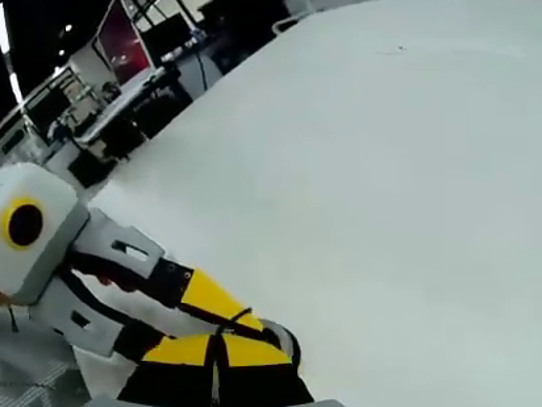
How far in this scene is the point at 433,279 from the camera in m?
0.139

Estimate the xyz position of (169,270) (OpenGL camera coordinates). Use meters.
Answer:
(-0.056, -0.038, -0.146)

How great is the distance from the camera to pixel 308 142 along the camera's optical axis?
0.955ft

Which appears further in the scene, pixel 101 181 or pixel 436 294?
pixel 101 181

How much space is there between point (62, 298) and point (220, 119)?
15.66 inches

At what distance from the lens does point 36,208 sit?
4.07 inches

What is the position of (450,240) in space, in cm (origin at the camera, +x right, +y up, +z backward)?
(11.6, -2.3, -14.9)

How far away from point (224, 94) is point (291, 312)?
52.6 centimetres

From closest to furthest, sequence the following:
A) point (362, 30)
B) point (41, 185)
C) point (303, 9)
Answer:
point (41, 185), point (362, 30), point (303, 9)

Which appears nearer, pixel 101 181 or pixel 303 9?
pixel 303 9

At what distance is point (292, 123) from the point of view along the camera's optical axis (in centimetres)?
33.6

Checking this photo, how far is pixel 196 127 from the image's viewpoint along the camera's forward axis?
490mm

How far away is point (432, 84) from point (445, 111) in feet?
0.203

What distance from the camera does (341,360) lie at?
5.18 inches

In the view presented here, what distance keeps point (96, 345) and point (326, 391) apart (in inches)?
4.92

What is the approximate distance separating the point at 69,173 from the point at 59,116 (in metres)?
0.705

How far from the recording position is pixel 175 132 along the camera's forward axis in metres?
0.532

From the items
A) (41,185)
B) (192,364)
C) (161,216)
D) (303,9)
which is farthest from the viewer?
(303,9)

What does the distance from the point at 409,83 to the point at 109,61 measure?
2.794ft

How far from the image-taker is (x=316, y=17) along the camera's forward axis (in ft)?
2.858

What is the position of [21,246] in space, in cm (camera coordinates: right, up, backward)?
(-12.0, -2.3, -9.5)

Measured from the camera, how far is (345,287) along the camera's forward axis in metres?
0.163
